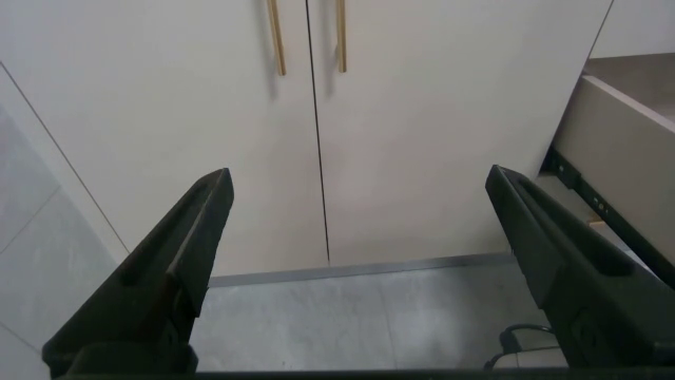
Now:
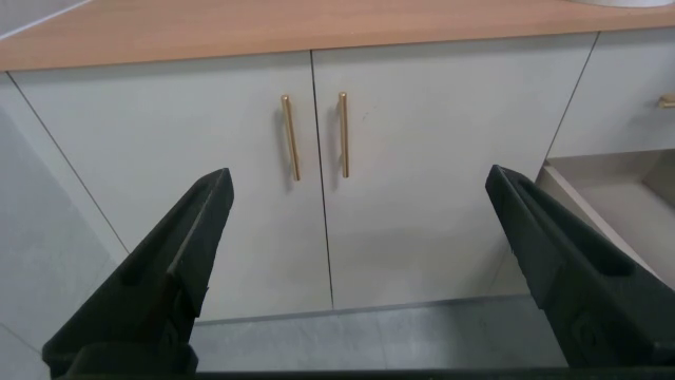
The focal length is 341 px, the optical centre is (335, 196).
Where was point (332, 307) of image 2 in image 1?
[329, 264]
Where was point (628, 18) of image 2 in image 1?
out of view
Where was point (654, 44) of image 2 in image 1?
out of view
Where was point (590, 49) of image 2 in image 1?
out of view
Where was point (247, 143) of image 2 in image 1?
[220, 27]
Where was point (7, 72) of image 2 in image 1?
out of view
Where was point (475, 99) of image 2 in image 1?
out of view
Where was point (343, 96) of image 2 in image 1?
out of view
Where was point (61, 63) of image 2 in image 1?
out of view
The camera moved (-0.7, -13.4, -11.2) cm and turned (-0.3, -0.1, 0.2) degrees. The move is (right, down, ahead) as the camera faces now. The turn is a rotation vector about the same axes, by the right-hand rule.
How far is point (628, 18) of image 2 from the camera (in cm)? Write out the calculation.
In image 1: out of view, so can't triangulate
Estimated depth ≈ 41.2 cm
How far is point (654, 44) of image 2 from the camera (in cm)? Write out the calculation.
In image 1: out of view, so can't triangulate
Estimated depth ≈ 44.9 cm
